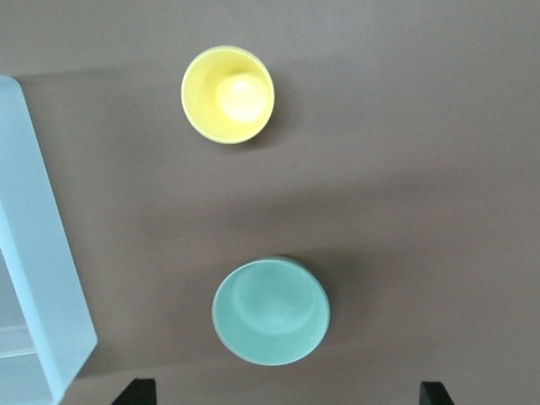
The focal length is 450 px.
1. If a tag for the gripper must sit beside it facing away from the yellow cup, should it go on the gripper's right or left side?
Right
2. If this image is rotated 90 degrees counterclockwise, would the yellow cup end up below or above the gripper?
Below
